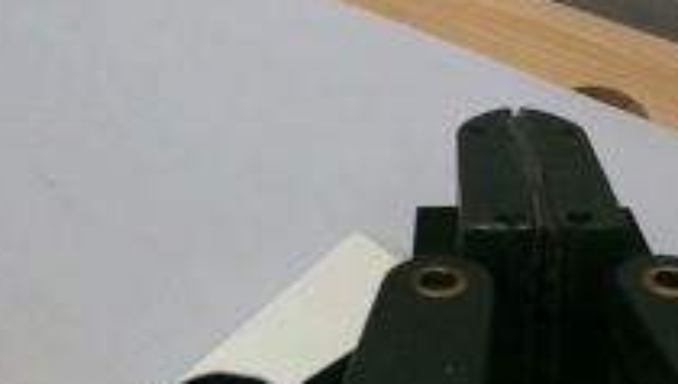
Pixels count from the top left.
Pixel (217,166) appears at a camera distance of 30.8 cm.
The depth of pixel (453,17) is 40.4 cm.
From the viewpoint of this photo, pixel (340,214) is 28.6 cm away.
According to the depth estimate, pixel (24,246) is 28.7 cm from the camera.
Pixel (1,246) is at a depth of 28.7 cm.
